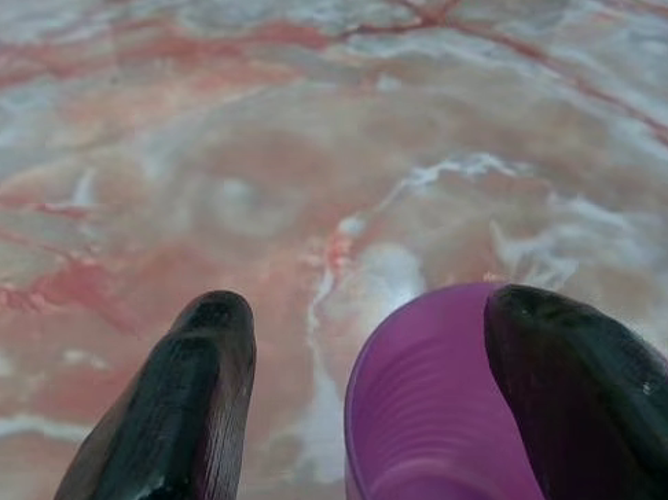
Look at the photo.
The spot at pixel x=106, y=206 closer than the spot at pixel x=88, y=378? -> no
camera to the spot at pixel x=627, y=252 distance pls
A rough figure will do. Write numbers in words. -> two hundred sixty-eight millimetres
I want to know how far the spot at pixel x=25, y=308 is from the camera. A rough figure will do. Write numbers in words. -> two hundred eighteen millimetres
